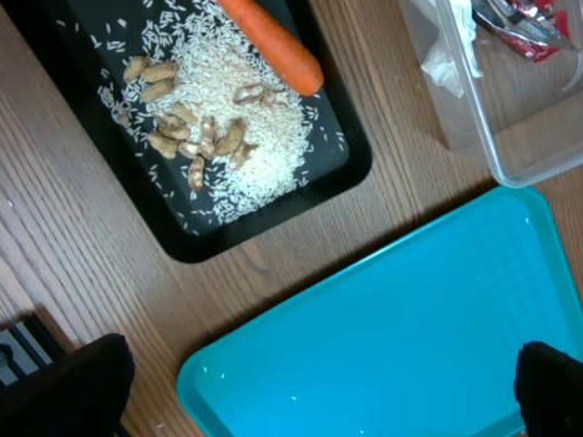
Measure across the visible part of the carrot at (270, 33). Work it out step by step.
Real size ≈ 2.4 cm
Endpoints: (255, 46), (280, 25)
Apparent size = √((280 − 255)² + (46 − 25)²) = 33 px
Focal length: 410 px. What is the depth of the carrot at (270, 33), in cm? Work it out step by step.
Depth = focal length × real size ÷ apparent size = 410 × 2.4 ÷ 33 = 29.8 cm
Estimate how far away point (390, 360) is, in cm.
43.6
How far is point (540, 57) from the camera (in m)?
0.351
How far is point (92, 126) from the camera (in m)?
0.302
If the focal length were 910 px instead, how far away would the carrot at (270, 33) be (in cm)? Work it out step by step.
Depth = focal length × real size ÷ apparent size = 910 × 2.4 ÷ 33 = 66.2 cm
